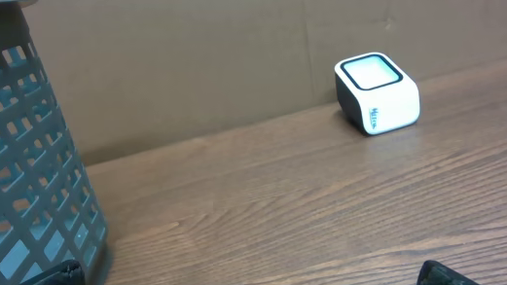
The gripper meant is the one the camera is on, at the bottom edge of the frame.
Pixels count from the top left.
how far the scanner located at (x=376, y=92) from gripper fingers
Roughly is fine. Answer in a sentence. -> The fingertips are 43 centimeters from the scanner located at (x=376, y=92).
